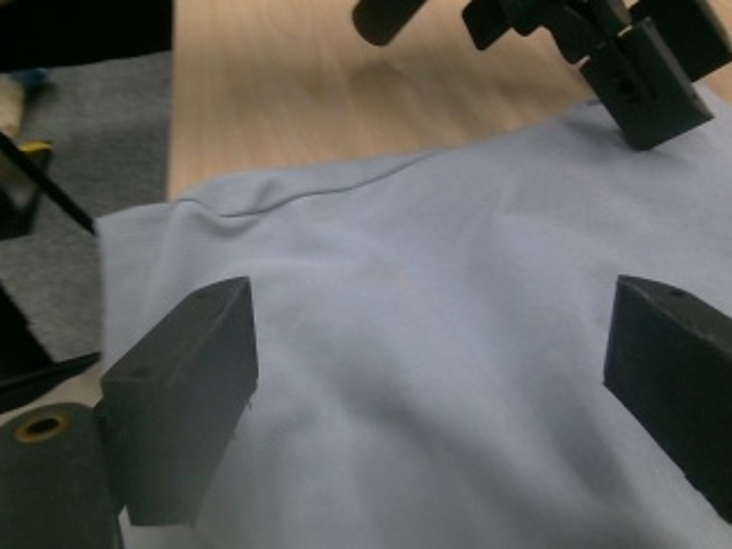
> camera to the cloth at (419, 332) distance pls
15.7 cm
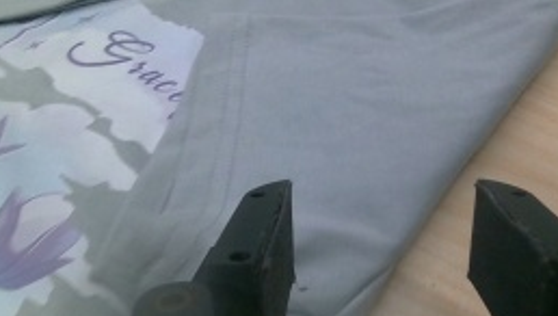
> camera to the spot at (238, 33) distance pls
20.9 cm
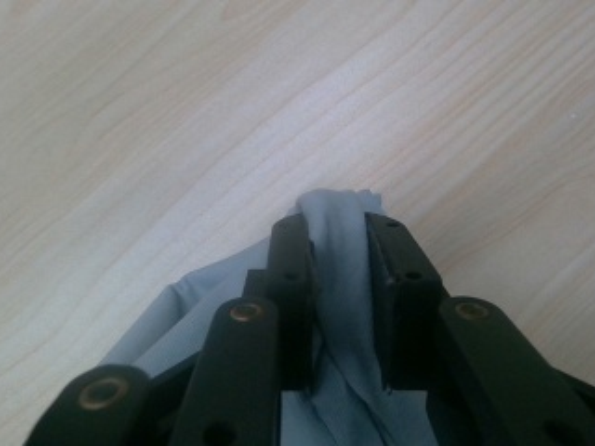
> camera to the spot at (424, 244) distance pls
18.0 cm
